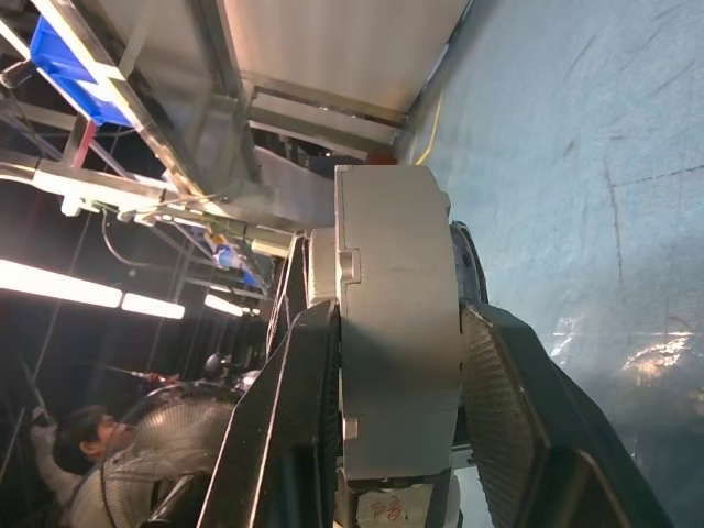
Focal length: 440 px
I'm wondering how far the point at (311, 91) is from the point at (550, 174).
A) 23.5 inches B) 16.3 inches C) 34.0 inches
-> C
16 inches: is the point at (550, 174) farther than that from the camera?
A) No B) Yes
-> A
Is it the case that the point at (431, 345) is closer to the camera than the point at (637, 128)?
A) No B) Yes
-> B
